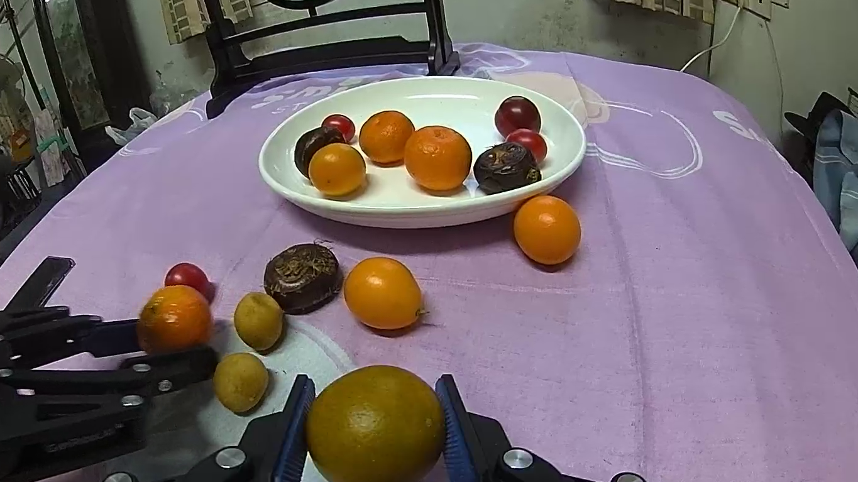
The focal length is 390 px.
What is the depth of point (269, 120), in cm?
41.6
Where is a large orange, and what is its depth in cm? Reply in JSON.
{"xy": [385, 136], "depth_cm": 27.2}
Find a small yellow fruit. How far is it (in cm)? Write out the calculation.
Location: (256, 314)
Endpoints: (240, 301), (278, 340)
Size in pixels = sqrt((278 - 240)^2 + (340 - 301)^2) = 54 px
Actual size: about 2.8 cm
Depth = focal length * actual size / size in pixels = 390 * 2.8 / 54 = 20.2 cm
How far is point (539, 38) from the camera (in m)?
0.82
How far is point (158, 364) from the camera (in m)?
0.15
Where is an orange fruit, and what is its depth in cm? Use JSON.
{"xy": [546, 224], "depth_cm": 18.8}
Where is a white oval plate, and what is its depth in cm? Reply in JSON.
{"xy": [466, 104], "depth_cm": 34.2}
